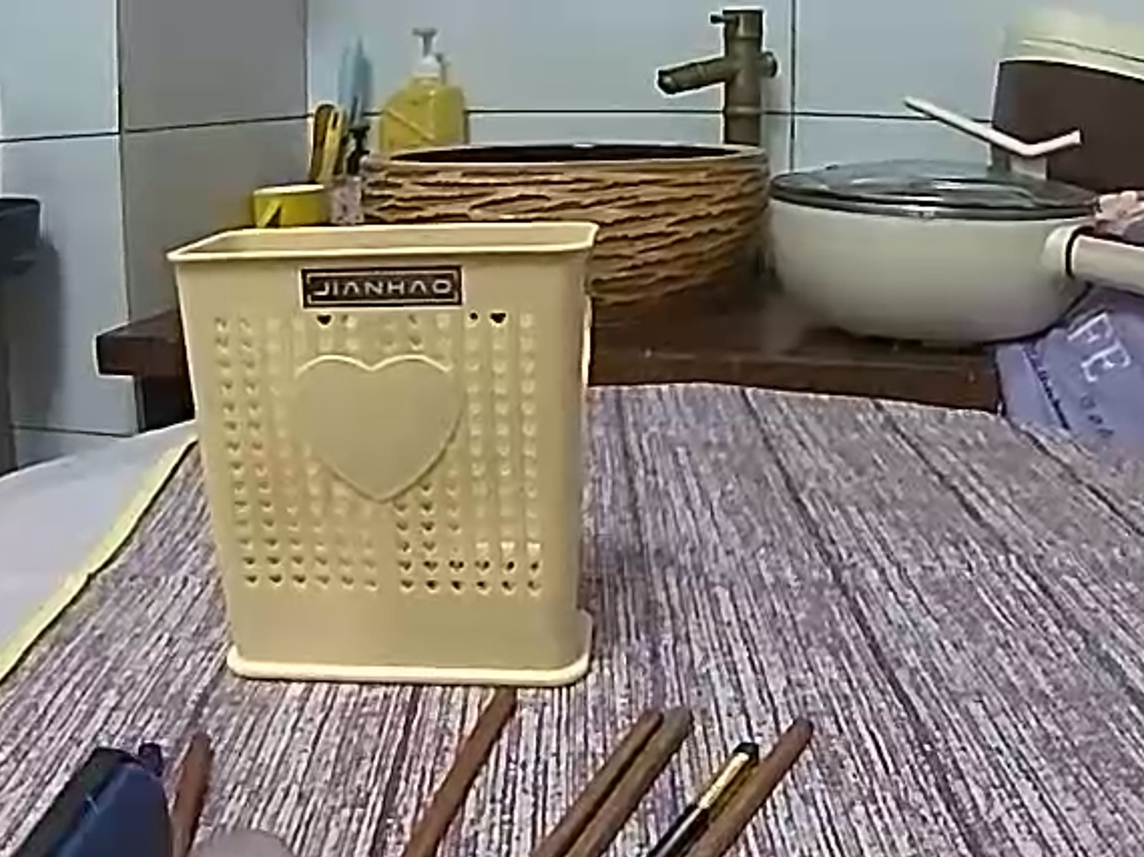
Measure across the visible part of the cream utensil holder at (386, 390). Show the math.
Actual size ≈ 13.2 cm
Opposite edges: (201, 453), (583, 453)
Apparent size = 583 − 201 = 382 px
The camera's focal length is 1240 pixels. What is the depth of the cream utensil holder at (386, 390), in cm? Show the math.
Distance from the camera = focal length × actual size ÷ apparent size = 1240 × 13.2 ÷ 382 = 42.8 cm
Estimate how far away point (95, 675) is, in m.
0.417
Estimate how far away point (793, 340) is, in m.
1.007
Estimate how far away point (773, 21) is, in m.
1.338
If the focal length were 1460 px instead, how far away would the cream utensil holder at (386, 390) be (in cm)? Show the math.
Distance from the camera = focal length × actual size ÷ apparent size = 1460 × 13.2 ÷ 382 = 50.5 cm
